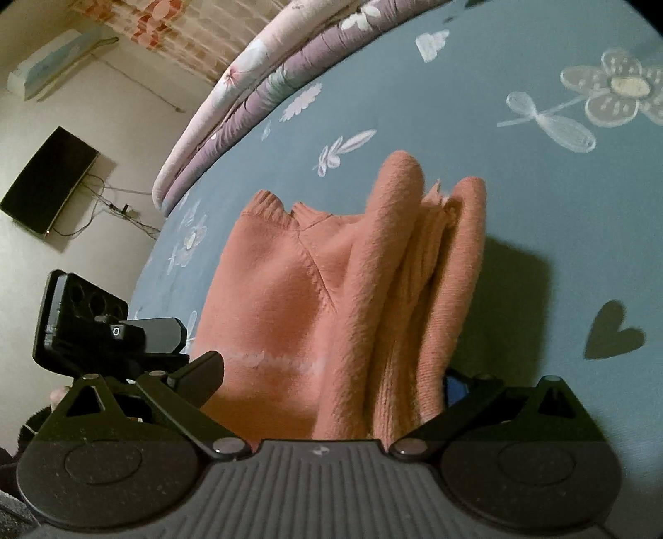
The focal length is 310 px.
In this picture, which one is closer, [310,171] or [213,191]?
[310,171]

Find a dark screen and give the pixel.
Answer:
[45, 182]

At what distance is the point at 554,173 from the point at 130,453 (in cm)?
28.5

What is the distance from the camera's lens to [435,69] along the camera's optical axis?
1.141ft

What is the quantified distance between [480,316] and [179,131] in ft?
9.106

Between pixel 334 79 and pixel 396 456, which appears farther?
pixel 334 79

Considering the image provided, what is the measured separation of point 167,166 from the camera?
1231 millimetres

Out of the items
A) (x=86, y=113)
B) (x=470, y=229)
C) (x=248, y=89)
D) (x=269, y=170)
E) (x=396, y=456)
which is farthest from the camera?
(x=86, y=113)

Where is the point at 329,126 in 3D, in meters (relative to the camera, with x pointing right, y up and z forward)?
(0.014, 0.280, 0.495)

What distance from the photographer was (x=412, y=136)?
12.70 inches

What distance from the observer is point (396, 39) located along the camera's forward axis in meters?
0.498

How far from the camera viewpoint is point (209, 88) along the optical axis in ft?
7.423

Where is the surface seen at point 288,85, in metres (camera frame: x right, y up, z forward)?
(-0.099, 0.589, 0.769)

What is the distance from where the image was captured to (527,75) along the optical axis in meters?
0.225

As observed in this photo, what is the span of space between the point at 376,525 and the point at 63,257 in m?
2.141

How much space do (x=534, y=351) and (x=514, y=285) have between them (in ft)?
0.159

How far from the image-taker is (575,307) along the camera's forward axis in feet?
0.453

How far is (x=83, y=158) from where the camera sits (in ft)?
4.844
